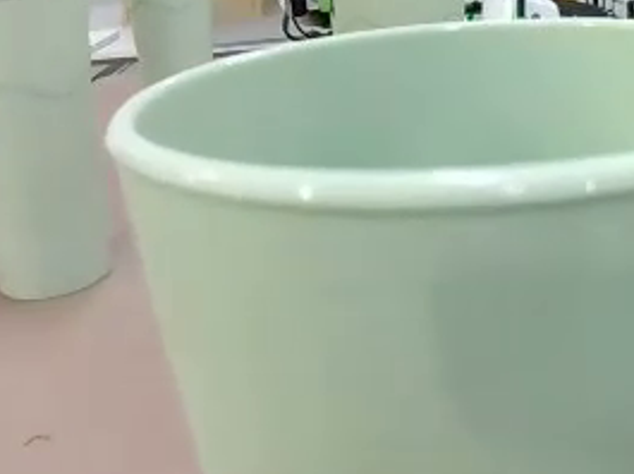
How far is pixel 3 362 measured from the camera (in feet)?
1.281

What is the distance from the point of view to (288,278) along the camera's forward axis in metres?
0.067

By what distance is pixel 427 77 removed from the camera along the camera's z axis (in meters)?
0.128

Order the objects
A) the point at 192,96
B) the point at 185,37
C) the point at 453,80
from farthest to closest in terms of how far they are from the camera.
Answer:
the point at 185,37 → the point at 453,80 → the point at 192,96

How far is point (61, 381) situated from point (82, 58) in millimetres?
164

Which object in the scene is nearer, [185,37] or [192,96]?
[192,96]

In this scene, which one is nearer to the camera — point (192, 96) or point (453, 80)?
point (192, 96)

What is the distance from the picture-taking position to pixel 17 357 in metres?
0.392

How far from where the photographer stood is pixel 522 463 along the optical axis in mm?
69

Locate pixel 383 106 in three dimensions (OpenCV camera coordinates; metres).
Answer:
(0.010, -0.019, 0.128)

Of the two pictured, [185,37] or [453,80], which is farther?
[185,37]

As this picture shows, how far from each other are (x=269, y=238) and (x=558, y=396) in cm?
2.6

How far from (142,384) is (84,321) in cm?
7.5

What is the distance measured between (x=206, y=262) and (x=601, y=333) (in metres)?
0.032

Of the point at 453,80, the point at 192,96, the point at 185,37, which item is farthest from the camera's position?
the point at 185,37

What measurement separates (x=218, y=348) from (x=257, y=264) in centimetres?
1.2

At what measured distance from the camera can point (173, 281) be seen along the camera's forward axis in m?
0.078

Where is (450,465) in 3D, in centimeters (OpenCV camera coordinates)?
(1.1, 1.9, 7.0)

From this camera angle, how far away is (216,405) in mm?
82

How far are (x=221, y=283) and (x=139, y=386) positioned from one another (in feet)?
0.992

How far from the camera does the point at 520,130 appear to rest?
0.420 feet

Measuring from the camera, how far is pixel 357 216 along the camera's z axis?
0.062 m

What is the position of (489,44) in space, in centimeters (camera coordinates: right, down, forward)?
(2.6, -2.9, 12.6)
